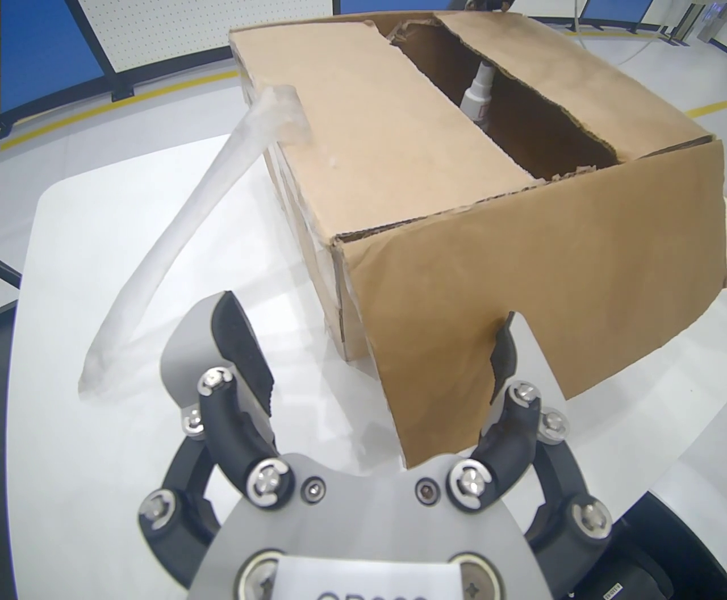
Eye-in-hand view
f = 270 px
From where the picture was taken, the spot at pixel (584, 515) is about 6.0cm away.
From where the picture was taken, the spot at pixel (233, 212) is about 31.9cm away.
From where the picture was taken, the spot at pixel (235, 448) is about 6.8cm away.
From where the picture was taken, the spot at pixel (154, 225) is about 30.6cm away.
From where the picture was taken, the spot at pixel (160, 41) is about 143.3cm away.
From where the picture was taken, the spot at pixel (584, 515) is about 6.0cm away.
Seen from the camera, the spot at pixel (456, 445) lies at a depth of 14.2cm.
